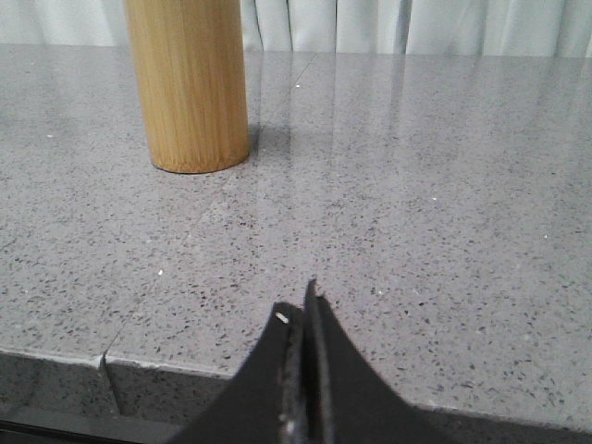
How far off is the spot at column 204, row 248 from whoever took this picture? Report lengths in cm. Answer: 26.2cm
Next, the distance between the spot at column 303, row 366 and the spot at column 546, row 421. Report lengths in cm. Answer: 12.0cm
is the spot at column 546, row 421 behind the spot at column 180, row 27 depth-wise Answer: no
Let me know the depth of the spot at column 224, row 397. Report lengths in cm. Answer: 7.4cm
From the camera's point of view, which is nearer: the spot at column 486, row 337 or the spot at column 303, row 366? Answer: the spot at column 303, row 366
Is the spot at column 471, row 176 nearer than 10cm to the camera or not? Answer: no
